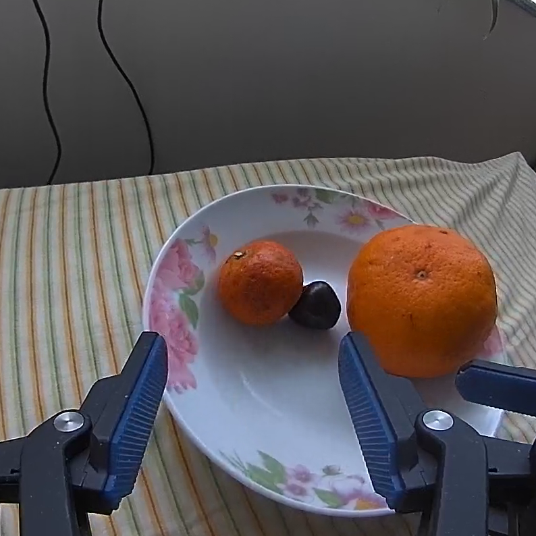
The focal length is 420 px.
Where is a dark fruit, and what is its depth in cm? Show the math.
Location: (316, 303)
Edges: (307, 328), (330, 285)
Span in the image = √((330 - 307)² + (328 - 285)²) = 49 px
Real span ≈ 2.3 cm
Depth = focal length × real span / span in the image = 420 × 2.3 / 49 = 19.7 cm
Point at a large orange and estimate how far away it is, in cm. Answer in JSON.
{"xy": [422, 300], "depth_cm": 15.8}
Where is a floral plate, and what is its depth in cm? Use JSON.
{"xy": [188, 305], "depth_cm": 17.8}
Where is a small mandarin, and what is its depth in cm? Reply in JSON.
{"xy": [259, 281], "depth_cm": 17.5}
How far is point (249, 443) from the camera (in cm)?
13.8
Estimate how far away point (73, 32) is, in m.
0.31
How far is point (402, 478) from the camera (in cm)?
6.4
